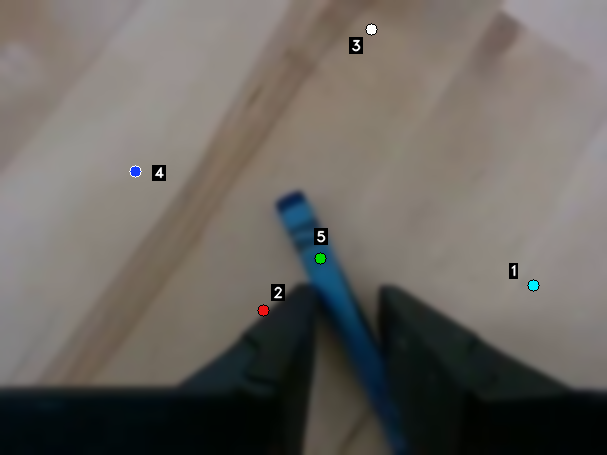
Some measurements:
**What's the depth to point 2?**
About 0.102 m from the camera.

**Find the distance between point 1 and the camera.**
It's about 0.103 m away.

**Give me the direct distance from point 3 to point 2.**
approx 0.081 m

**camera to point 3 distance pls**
The camera is 0.112 m from point 3.

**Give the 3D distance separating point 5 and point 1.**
Roughly 0.055 m.

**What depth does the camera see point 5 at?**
Point 5 sits about 0.101 m away.

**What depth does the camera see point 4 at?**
Point 4 sits about 0.107 m away.

